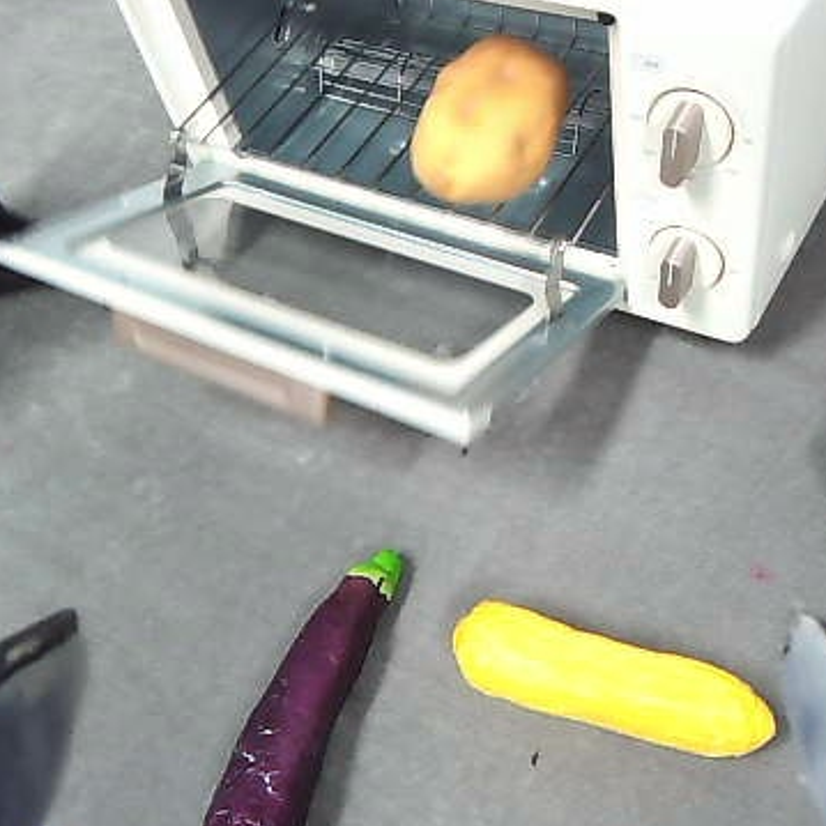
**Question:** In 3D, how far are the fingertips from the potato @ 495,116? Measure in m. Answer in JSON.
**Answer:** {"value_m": 0.383}

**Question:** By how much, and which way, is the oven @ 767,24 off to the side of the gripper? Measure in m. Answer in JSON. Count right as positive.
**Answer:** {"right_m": 0.121}

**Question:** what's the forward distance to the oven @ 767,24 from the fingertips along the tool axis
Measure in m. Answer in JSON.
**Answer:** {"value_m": 0.291}

